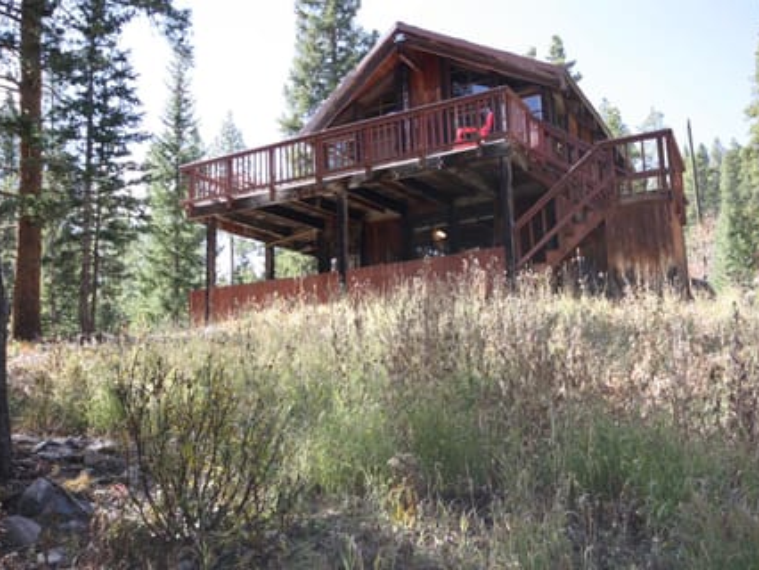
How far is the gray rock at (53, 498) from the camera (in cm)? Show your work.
Edge pixels: (17, 504), (88, 508)
Actual size ≈ 36.5 cm
Size in the image = sqrt((88 - 17)^2 + (508 - 504)^2) = 71 px
Focal length ≈ 600 px
Distance from the camera = focal length * actual size / size in the image = 600 * 36.5 / 71 = 308.5 cm
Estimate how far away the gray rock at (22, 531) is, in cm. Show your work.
Edge pixels: (3, 530), (42, 530)
Actual size ≈ 17.9 cm
Size in the image = 42 - 3 = 39 px
Distance from the camera = focal length * actual size / size in the image = 600 * 17.9 / 39 = 275.4 cm
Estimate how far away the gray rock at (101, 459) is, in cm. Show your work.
Edge pixels: (83, 461), (124, 462)
Actual size ≈ 27.4 cm
Size in the image = sqrt((124 - 83)^2 + (462 - 461)^2) = 41 px
Distance from the camera = focal length * actual size / size in the image = 600 * 27.4 / 41 = 401.0 cm
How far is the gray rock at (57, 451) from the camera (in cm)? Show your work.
Edge pixels: (32, 449), (83, 449)
Actual size ≈ 35.6 cm
Size in the image = 83 - 32 = 51 px
Distance from the camera = focal length * actual size / size in the image = 600 * 35.6 / 51 = 418.8 cm
